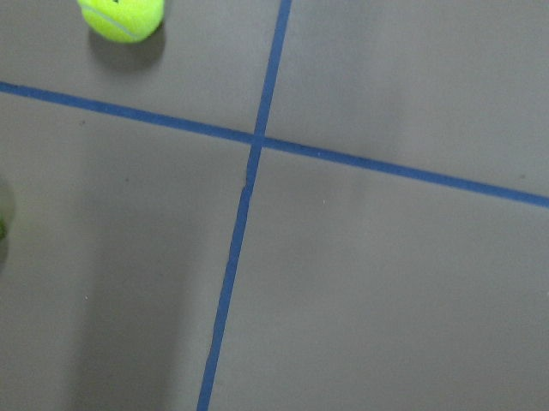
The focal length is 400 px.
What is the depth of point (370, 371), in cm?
37.2
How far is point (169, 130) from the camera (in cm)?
36.5
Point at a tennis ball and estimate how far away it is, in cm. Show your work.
Position in the image: (121, 20)
Edges: (86, 21), (161, 21)
Size in pixels = 161 - 86 = 75 px
Real size ~ 6.0 cm
Depth = focal length * real size / size in pixels = 400 * 6.0 / 75 = 32.0 cm
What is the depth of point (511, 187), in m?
0.383
